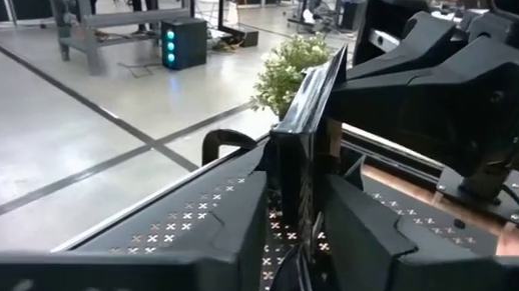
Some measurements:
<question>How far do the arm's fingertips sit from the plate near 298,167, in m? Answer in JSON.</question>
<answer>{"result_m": 0.013}</answer>
